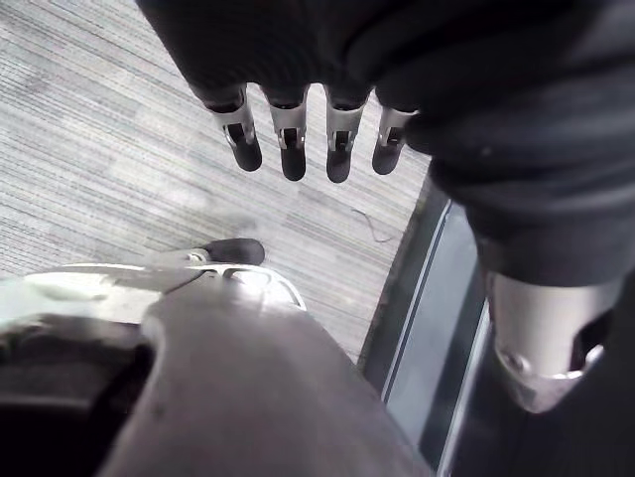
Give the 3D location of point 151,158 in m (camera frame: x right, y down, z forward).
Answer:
(-0.306, -0.154, 0.525)

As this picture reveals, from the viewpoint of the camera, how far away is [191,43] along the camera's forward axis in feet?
0.251

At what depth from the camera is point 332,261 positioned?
2.047ft

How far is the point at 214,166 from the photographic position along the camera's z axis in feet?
1.819

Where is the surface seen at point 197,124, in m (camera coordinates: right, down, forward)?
(-0.233, -0.220, 0.543)

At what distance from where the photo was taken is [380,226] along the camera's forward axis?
0.646 m

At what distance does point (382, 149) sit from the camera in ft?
0.525

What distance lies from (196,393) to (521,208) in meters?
0.086

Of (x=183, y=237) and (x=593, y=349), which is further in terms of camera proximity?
(x=183, y=237)

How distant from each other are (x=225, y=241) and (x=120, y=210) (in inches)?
7.02

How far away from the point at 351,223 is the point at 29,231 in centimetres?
55.1

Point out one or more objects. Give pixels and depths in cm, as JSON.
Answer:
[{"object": "floor", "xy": [100, 149], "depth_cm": 50.3}]

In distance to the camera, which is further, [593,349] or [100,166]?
[100,166]

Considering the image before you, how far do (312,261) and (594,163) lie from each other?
22.41 inches

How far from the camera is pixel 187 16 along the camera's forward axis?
6.8cm

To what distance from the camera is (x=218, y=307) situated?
0.129 metres

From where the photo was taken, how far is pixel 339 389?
0.312 feet

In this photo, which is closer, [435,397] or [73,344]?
[73,344]
